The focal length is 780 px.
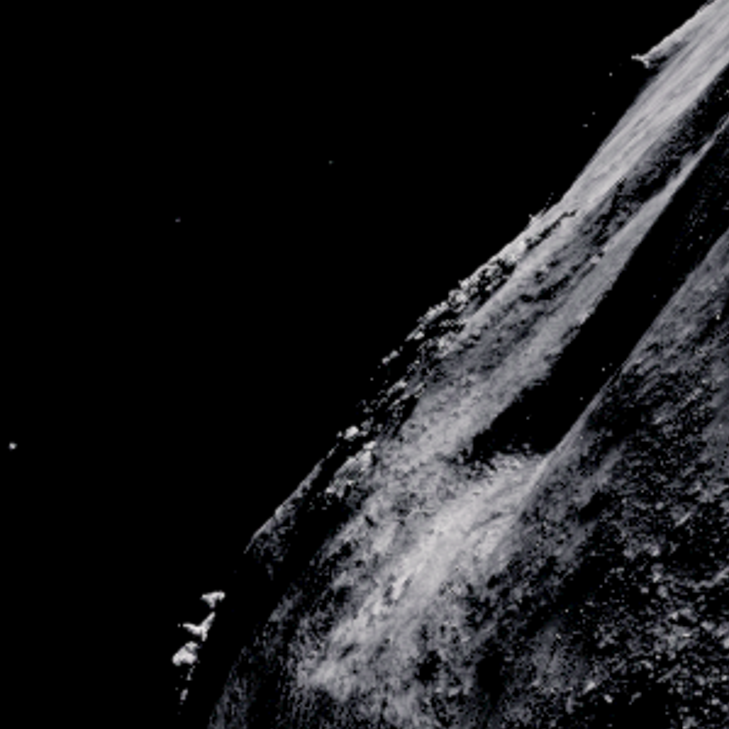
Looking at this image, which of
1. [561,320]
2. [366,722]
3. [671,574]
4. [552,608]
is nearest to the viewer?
[671,574]

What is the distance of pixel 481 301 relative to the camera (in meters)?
37.0

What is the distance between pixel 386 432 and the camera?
33771 mm

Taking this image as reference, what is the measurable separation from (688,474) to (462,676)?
160 inches

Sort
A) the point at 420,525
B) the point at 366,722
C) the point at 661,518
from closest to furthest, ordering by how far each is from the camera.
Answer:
the point at 661,518 < the point at 366,722 < the point at 420,525

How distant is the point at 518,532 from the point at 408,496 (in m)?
13.8

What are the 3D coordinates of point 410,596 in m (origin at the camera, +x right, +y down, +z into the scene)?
(0.85, 4.27, 13.92)

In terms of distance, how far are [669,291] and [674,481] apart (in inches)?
257

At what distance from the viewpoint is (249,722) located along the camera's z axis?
22738 mm

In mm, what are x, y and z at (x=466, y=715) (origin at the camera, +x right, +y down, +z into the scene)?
(987, 3440, 7122)

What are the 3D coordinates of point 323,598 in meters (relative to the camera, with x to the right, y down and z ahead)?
(-1.24, 7.10, 23.14)

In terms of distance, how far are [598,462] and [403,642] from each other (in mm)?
5105

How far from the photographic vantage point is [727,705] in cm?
328

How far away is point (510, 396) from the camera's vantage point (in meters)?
21.1

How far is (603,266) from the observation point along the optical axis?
21058 mm

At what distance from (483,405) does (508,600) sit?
15.8 metres

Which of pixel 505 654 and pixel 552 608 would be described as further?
pixel 505 654

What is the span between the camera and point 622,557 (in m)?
5.67

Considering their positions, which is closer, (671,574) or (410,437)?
(671,574)

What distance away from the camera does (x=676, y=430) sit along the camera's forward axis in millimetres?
6224

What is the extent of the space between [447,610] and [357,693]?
8.29ft

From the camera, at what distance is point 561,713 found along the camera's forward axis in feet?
16.5

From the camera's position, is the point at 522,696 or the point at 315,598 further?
the point at 315,598
